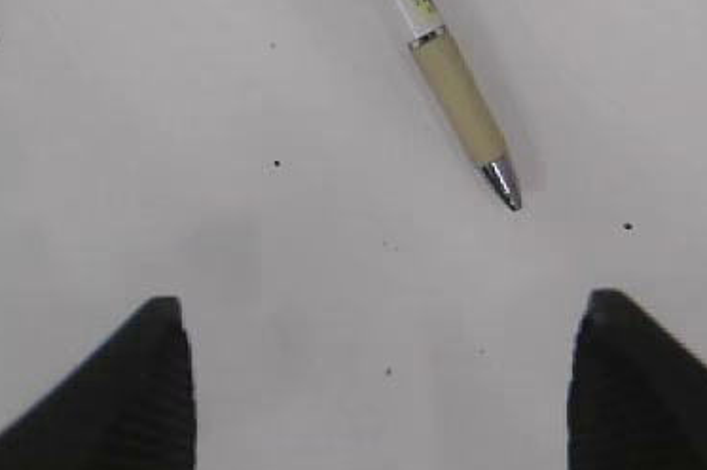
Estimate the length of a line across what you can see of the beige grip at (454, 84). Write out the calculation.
Physical size ≈ 3.7 cm
Edges: (430, 40), (495, 160)
Size in the image = √((495 - 430)² + (160 - 40)²) = 136 px
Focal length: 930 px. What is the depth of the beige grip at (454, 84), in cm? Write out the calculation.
Distance from the camera = focal length × physical size / size in the image = 930 × 3.7 / 136 = 25.3 cm
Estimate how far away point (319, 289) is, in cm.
26.7
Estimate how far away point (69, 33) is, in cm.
26.0
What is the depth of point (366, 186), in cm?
26.5
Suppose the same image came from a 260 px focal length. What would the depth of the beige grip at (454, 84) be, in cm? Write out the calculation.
Distance from the camera = focal length × physical size / size in the image = 260 × 3.7 / 136 = 7.1 cm
